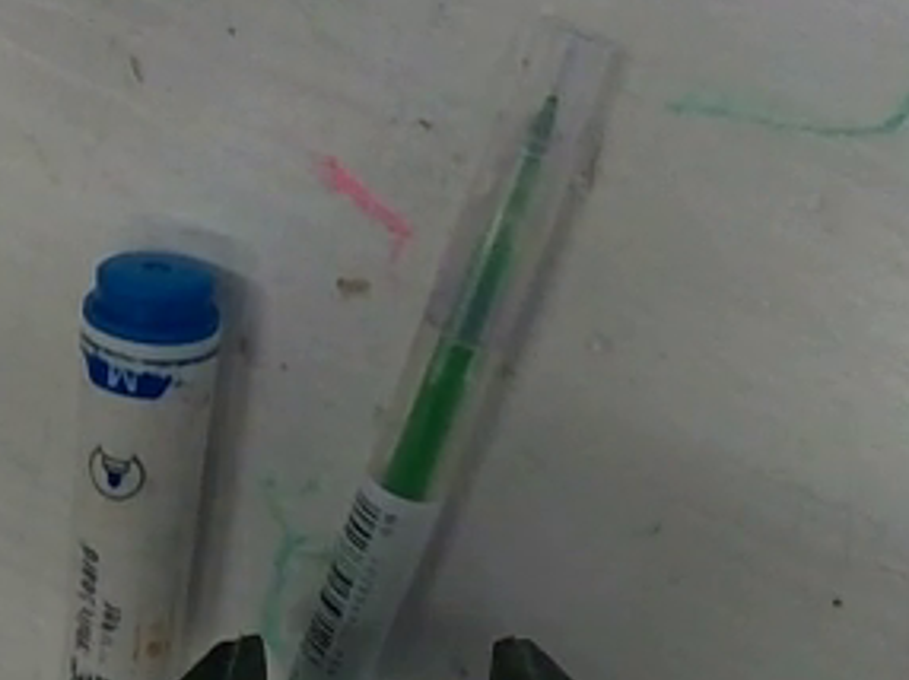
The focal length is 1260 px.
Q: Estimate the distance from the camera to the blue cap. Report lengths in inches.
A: Somewhere near 5 in.
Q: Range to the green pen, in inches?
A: It's roughly 5 in from the lens.
